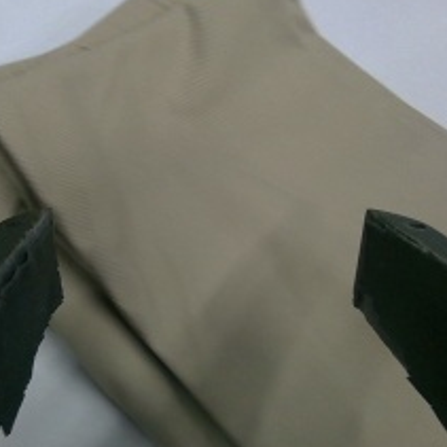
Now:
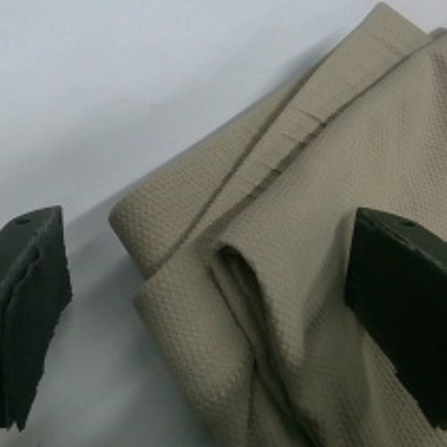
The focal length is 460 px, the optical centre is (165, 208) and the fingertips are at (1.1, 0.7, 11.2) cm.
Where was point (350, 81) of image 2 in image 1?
[125, 27]
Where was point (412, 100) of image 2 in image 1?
[172, 36]
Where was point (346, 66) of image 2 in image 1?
[124, 18]
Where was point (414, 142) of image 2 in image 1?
[176, 66]
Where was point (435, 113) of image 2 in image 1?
[190, 45]
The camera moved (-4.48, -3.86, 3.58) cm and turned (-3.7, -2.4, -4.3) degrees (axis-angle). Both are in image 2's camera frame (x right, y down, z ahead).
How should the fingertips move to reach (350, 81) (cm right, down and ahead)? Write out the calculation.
Same point in image 1: (125, 27)
Lens distortion: small
Corrected for the turn = (125, 27) rotated by (3.7, 2.4, 4.3) degrees = (159, -10)
Shift in x = 159 − 350 = -191 px
Pixels from centre = 159 − 165 = -6 px
Depth = (focal length × move right − pixels from centre × move ahead) / shift = (460 × (-4.48) − (-6) × 3.58) / (-191) = (-2060.8 − (-21.48)) / (-191) = -2039.32 / (-191) = 10.7 cm
Right of the camera = (x − centre x) × depth / focal length = (350 − 165) × 10.7 / 460 = 4.3 cm
Down from the camera = (y − centre y) × depth / focal length = (81 − 208) × 10.7 / 460 = -3.0 cm
From the fingertips = (right, down, depth) − fingertips = (4.3, -3.0, 10.7) − (1.1, 0.7, 11.2) = (3.2, -3.7, -0.5) cm
Is that point where the fingertips would close? no
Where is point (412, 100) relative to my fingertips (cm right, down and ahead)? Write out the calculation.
Same point in image 1: (172, 36)
Lens distortion: small
Corrected for the turn = (172, 36) rotated by (3.7, 2.4, 4.3) degrees = (206, 3)
Shift in x = 206 − 412 = -206 px
Pixels from centre = 206 − 165 = 41 px
Depth = (focal length × move right − pixels from centre × move ahead) / shift = (460 × (-4.48) − 41 × 3.58) / (-206) = (-2060.8 − 146.78) / (-206) = -2207.58 / (-206) = 10.7 cm
Right of the camera = (x − centre x) × depth / focal length = (412 − 165) × 10.7 / 460 = 5.7 cm
Down from the camera = (y − centre y) × depth / focal length = (100 − 208) × 10.7 / 460 = -2.5 cm
From the fingertips = (right, down, depth) − fingertips = (5.7, -2.5, 10.7) − (1.1, 0.7, 11.2) = (4.6, -3.2, -0.5) cm
Is that point where the fingertips would close? no
